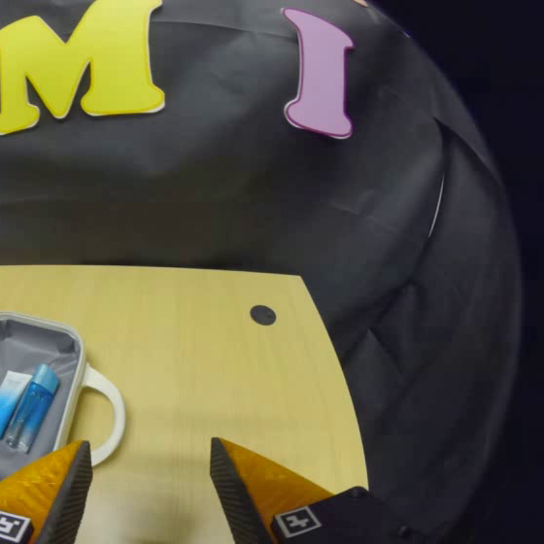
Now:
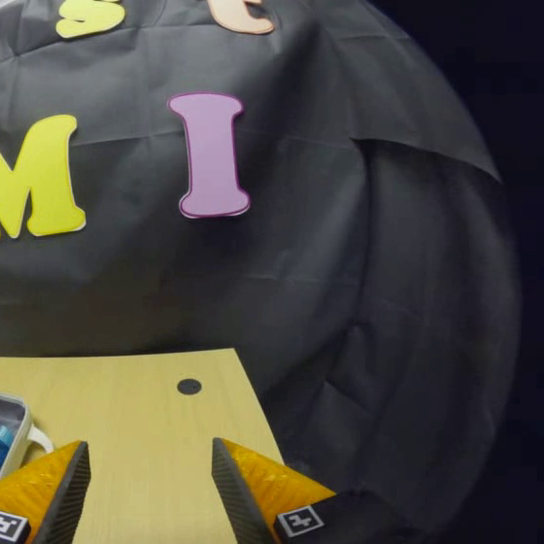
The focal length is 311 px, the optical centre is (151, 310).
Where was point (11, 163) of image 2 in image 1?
[64, 36]
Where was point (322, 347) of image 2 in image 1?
[380, 291]
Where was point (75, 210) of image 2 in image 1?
[151, 89]
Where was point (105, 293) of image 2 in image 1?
[172, 196]
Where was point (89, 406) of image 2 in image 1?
[149, 329]
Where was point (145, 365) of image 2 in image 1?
[211, 283]
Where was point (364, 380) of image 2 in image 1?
[411, 334]
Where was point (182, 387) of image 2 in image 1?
[255, 314]
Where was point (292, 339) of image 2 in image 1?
[358, 277]
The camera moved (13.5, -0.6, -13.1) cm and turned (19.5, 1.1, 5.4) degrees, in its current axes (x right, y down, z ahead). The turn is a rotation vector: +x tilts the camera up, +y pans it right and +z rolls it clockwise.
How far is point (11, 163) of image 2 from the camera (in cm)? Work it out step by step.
Match in image 1: (64, 36)
Lens distortion: too large to triangulate
Estimated depth ≈ 65.3 cm
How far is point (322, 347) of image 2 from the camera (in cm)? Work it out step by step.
Match in image 1: (380, 291)
Lens distortion: too large to triangulate
Estimated depth ≈ 89.5 cm
